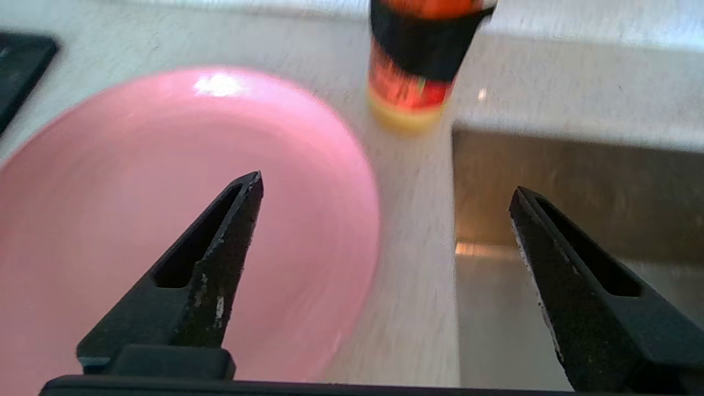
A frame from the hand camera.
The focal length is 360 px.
Between the spot at pixel (360, 74) and the pink plate at (165, 220), which is further from where the shot was taken? Answer: spot at pixel (360, 74)
For this image, is the spot at pixel (557, 238) less than 6.8 centimeters away from the camera? Write 1 for yes and 0 for no. Answer: 0
I want to know how far the spot at pixel (360, 74) is from the pink plate at (165, 220). Report lengths in centimeters. Roughly is fine. Leave out the unit. Answer: 17
From where the camera stands, is the spot at pixel (336, 269) or the spot at pixel (606, 336) closer? Answer: spot at pixel (606, 336)
How far back from the lens is the spot at pixel (422, 38) in centimeters? Roughly is fine. Leave out the unit. Answer: 19
is the camera less than 40 centimeters away from the spot at pixel (212, 32)
Write 1 for yes and 0 for no. Answer: 1
